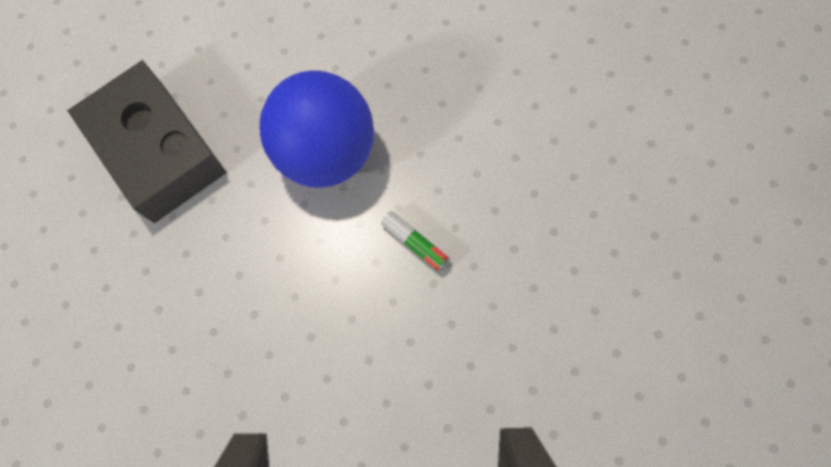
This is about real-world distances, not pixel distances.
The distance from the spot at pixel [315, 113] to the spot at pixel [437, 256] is 3.9 in.
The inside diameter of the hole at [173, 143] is 0.6 in.
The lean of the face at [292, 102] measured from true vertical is 78 deg.
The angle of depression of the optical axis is 73 deg.
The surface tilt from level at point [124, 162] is 0 deg.
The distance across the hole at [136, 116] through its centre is 0.7 in.
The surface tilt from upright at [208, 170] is 0 deg.
